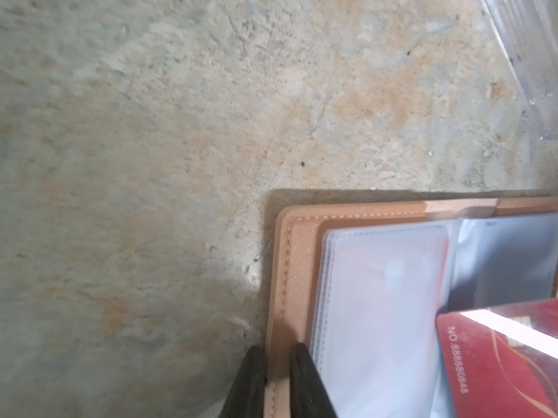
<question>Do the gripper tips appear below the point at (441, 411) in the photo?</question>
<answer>No</answer>
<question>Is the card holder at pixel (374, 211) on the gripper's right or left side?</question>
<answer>Right</answer>
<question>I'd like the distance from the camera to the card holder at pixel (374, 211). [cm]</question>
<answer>About 10.3 cm</answer>
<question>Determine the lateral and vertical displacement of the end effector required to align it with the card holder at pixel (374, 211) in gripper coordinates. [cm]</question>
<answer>Right: 3.4 cm; up: 3.4 cm</answer>
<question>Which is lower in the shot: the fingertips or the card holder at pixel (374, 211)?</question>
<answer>The fingertips</answer>
